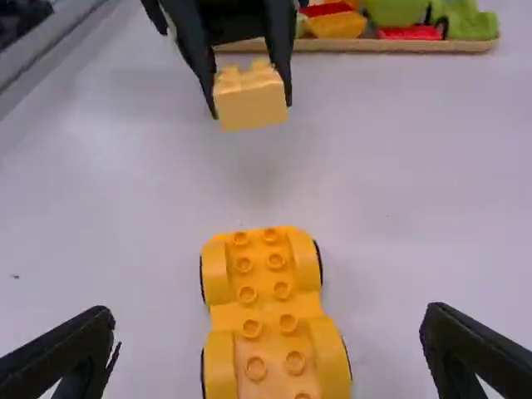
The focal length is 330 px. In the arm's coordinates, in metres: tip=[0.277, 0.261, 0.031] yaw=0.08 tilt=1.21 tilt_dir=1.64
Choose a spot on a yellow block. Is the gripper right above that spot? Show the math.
Yellow block: at (250, 101)
Where the gripper would land: (268, 372)
Error right in the picture ≈ -0.008 m
Error up in the picture ≈ 0.094 m
Picture right, in the arm's axes = (cos(yaw), sin(yaw)) = (cos(0.08), sin(0.08)) = (0.997, 0.080)
Picture up, in the arm's axes = (-sin(yaw), cos(yaw)) = (-0.080, 0.997)
Move = error right × picture right + error up × picture up = -0.008 × (0.997, 0.080) + 0.094 × (-0.080, 0.997) = (-0.015, 0.093) m
New position = tip + move = (0.277, 0.261) + (-0.015, 0.093) = (0.262, 0.354) m
Length of the move = √((-0.015)² + 0.093²) = 0.094 m
Lined up (within 0.02 m)? 0.094 ≥ 0.02, so no
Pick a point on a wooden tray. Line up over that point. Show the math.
Wooden tray: at (412, 47)
Where the gripper would land: (268, 372)
Error right in the picture ≈ 0.164 m
Error up in the picture ≈ 0.335 m
Picture right, in the arm's axes = (cos(yaw), sin(yaw)) = (cos(0.08), sin(0.08)) = (0.997, 0.080)
Picture up, in the arm's axes = (-sin(yaw), cos(yaw)) = (-0.080, 0.997)
Move = error right × picture right + error up × picture up = 0.164 × (0.997, 0.080) + 0.335 × (-0.080, 0.997) = (0.137, 0.347) m
New position = tip + move = (0.277, 0.261) + (0.137, 0.347) = (0.414, 0.608) m
Length of the move = √(0.137² + 0.347²) = 0.373 m
Lined up before moving (within 0.02 m)? 0.373 ≥ 0.02, so no
